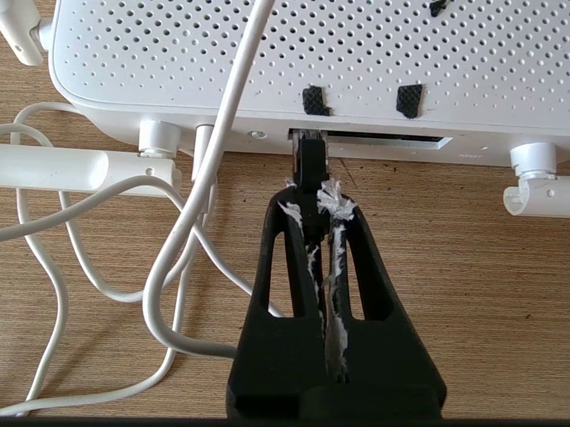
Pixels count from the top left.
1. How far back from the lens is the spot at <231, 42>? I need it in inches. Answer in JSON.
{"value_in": 5.2}
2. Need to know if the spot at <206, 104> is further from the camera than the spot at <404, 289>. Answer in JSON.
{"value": false}
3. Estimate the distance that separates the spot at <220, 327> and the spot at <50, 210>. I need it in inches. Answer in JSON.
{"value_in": 3.4}
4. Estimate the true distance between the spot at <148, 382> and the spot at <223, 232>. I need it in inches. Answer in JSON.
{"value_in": 2.5}
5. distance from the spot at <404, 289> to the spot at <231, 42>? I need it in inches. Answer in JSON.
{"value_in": 4.5}
